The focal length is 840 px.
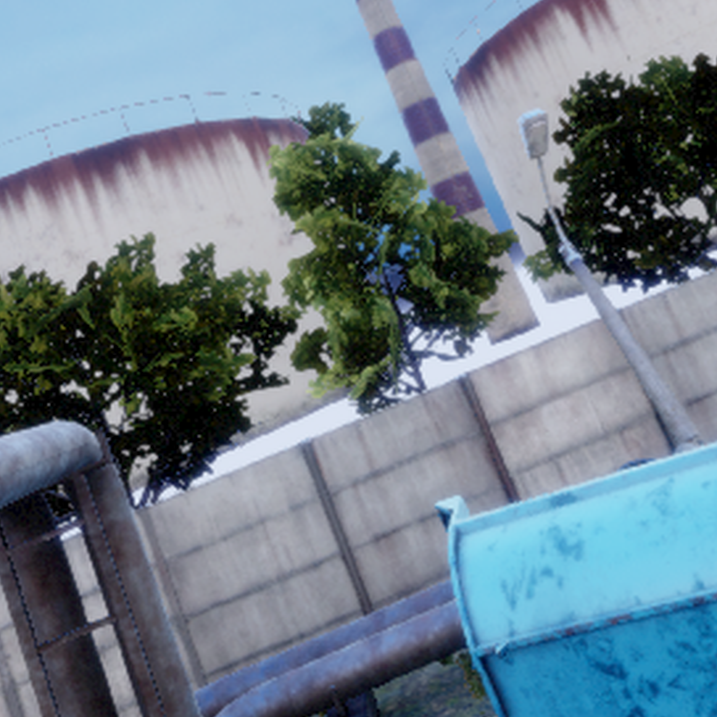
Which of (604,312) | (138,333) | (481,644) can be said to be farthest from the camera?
(138,333)

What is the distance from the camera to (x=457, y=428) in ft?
48.4

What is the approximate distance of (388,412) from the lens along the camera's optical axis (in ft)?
48.3

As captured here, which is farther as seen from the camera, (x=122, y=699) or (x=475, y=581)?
(x=122, y=699)

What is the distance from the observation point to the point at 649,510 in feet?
26.7

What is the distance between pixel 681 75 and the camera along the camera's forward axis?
20.7 m

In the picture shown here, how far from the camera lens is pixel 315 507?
582 inches

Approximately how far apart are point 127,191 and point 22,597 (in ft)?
240

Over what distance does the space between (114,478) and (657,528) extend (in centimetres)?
582

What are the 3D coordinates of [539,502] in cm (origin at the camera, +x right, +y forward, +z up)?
(182, 902, -136)

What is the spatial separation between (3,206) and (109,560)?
7521 centimetres

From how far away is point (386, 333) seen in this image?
2155 cm

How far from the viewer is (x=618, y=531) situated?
816 cm

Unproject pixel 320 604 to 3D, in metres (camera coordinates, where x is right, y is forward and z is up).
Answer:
(-0.64, 14.88, -3.85)

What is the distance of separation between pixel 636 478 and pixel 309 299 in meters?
14.1

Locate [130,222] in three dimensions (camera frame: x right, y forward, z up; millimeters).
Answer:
(-21391, 77761, 13001)

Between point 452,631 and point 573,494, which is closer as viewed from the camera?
point 573,494

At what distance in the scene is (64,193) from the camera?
251 ft

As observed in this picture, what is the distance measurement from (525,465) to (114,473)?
744 cm

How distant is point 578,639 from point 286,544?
294 inches

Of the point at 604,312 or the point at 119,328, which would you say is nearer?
the point at 604,312

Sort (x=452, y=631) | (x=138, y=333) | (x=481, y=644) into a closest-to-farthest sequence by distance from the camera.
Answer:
1. (x=481, y=644)
2. (x=452, y=631)
3. (x=138, y=333)

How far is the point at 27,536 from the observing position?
9894 mm
